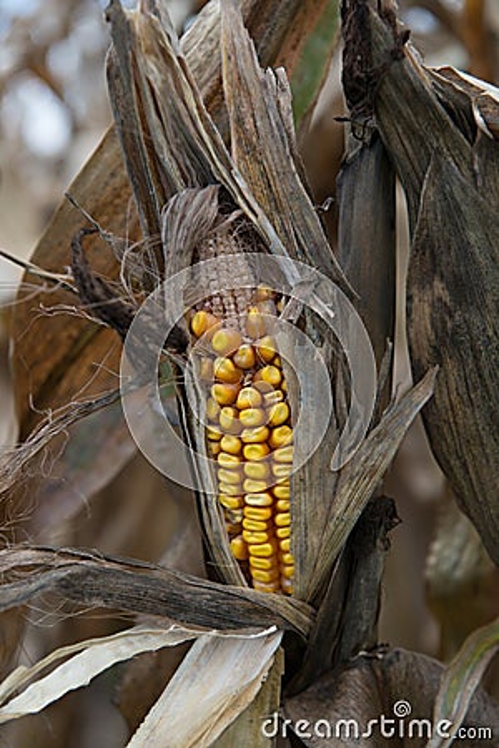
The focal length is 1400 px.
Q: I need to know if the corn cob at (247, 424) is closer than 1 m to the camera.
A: yep
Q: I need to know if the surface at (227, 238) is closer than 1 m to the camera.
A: yep
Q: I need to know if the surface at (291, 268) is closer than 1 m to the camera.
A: yep
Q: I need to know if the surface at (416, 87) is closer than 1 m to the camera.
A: yep
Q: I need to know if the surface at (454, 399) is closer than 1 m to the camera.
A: yep
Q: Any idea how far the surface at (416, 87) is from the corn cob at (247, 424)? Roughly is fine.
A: Approximately 18 cm.
